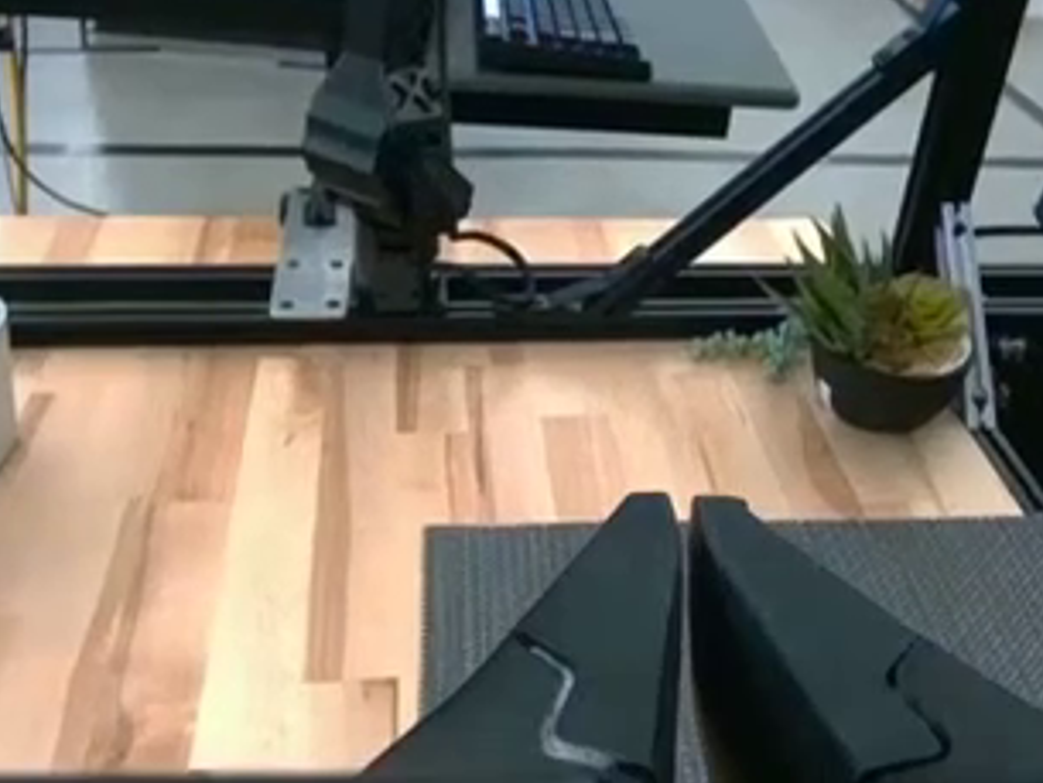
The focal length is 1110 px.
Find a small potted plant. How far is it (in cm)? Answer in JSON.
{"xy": [880, 316], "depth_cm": 67.2}
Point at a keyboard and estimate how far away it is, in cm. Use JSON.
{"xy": [552, 29], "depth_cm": 103.8}
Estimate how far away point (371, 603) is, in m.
0.549
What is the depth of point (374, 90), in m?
0.657
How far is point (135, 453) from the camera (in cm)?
62.6
